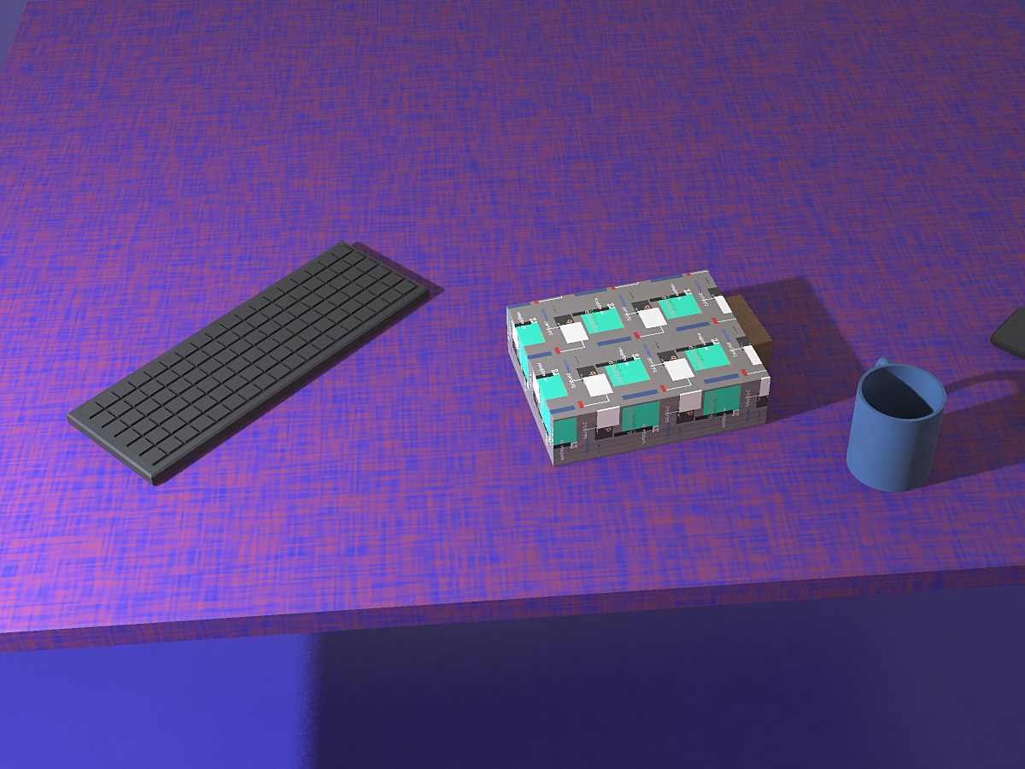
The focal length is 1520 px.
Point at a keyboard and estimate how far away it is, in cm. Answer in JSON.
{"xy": [245, 361], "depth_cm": 147.5}
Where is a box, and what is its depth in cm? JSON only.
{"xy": [635, 366], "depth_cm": 138.9}
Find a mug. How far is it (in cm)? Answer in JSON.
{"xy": [892, 440], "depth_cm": 130.4}
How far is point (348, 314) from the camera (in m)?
1.53
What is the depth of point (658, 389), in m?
1.37
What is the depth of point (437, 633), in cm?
219.3
